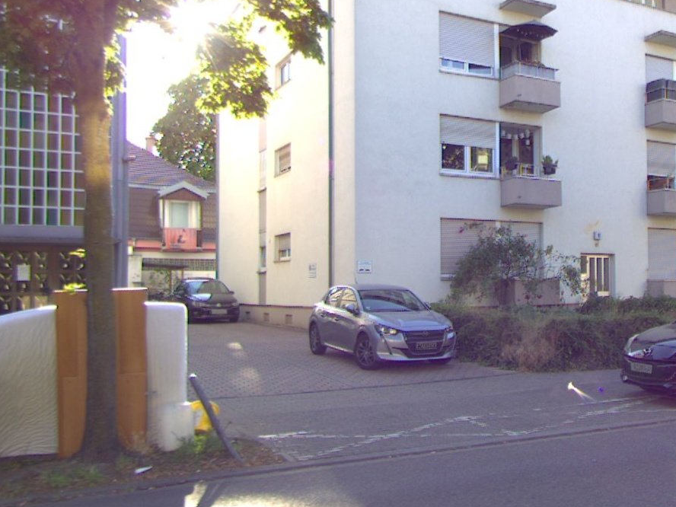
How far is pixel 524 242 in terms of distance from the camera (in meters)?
20.0

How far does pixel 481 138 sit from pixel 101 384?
16.3 meters

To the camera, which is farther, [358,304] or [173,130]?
[173,130]

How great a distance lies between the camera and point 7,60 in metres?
10.2

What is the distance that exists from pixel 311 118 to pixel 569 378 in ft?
43.0

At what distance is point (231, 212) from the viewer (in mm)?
30959

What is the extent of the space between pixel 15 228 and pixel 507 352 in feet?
33.4

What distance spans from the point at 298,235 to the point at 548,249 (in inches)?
301

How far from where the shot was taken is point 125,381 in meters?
7.37

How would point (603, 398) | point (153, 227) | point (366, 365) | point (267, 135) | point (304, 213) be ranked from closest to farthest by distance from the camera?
point (603, 398)
point (366, 365)
point (304, 213)
point (267, 135)
point (153, 227)

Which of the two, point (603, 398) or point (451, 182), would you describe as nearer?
point (603, 398)

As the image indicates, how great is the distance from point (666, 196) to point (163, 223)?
24.4m

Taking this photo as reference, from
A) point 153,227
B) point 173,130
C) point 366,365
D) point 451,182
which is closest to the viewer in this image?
point 366,365

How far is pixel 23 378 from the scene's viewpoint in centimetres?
727

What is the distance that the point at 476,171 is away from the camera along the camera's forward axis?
21319 millimetres

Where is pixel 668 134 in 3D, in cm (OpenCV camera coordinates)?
(1122, -391, 2420)

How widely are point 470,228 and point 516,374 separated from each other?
31.3ft

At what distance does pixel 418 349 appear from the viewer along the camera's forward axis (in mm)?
13011

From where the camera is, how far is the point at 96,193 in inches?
275

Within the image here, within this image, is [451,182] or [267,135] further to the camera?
[267,135]

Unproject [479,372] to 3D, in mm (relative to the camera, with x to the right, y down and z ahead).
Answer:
(2371, 1926, 12379)

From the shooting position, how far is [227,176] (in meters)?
31.7

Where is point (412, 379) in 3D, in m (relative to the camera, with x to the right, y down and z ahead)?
(1.19, 1.91, 11.78)
